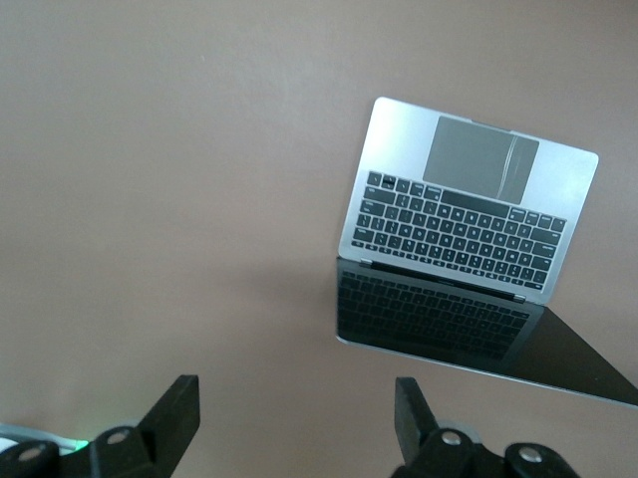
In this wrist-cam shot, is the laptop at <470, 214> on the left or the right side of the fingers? right
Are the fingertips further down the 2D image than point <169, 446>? no
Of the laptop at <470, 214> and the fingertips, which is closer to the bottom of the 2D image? the fingertips
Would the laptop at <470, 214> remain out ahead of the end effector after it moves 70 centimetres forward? no
